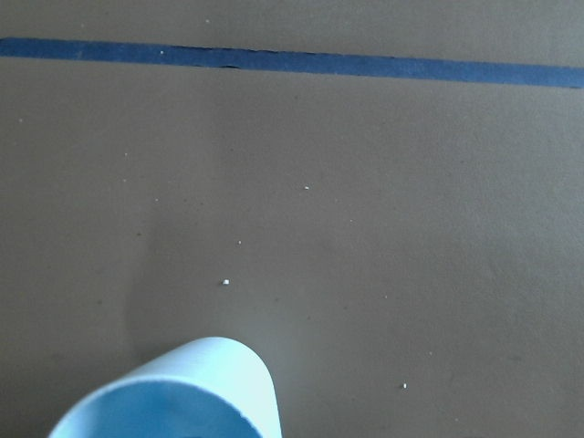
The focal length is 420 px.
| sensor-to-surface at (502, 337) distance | 21 cm |
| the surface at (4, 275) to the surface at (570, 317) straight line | 28 cm |
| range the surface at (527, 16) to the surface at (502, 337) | 16 cm |
